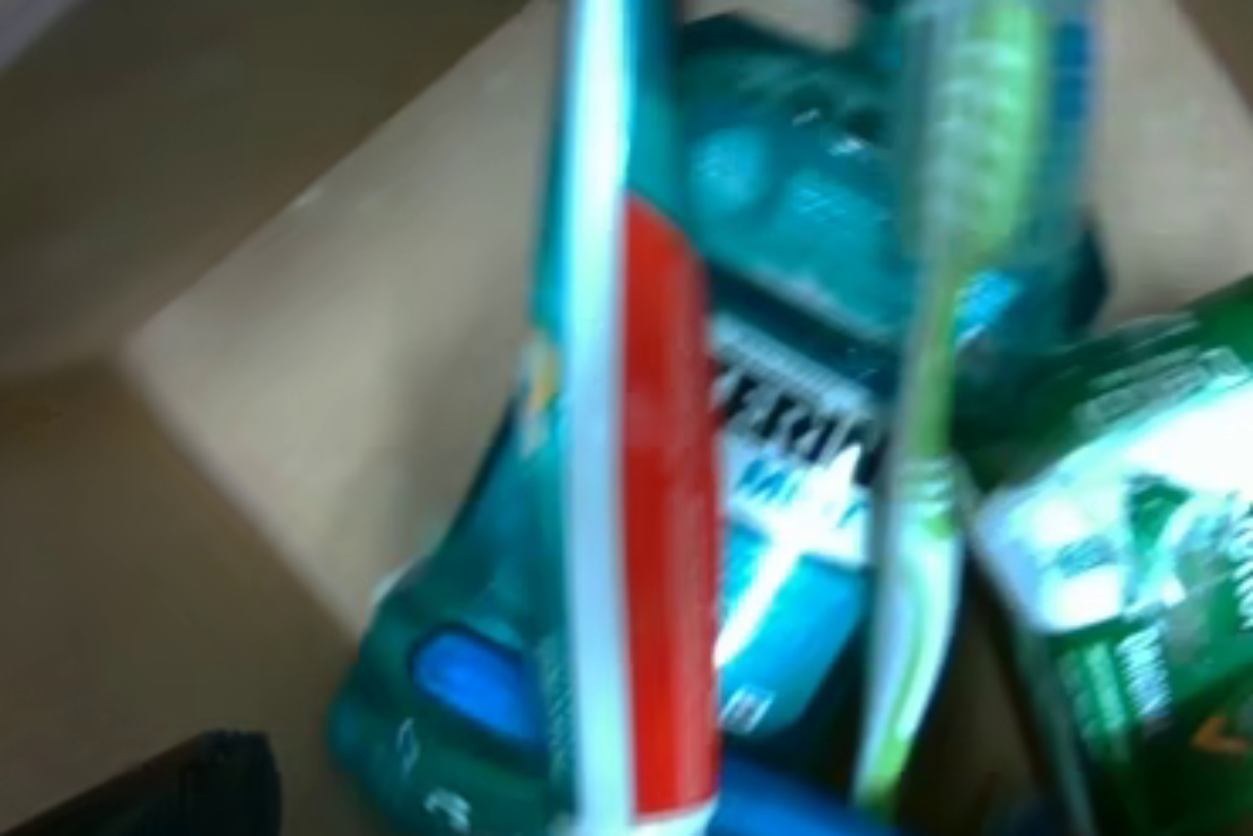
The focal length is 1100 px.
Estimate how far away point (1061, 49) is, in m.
0.13
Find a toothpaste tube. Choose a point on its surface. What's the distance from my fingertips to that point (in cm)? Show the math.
Where the fingertips would meet: at (784, 797), depth ≈ 9.5 cm
Toothpaste tube: at (614, 434), depth ≈ 13.0 cm
Forward = object depth - fingertip depth = 13.0 - 9.5 = 3.5 cm
Right of the fingertips ≈ -2.0 cm
Down from the fingertips ≈ -3.1 cm
Distance = √(forward² + right² + down²) = √(3.5² + (-2.0)² + (-3.1)²) = 5.1 cm
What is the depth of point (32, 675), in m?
0.14
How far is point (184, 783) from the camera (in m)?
0.08
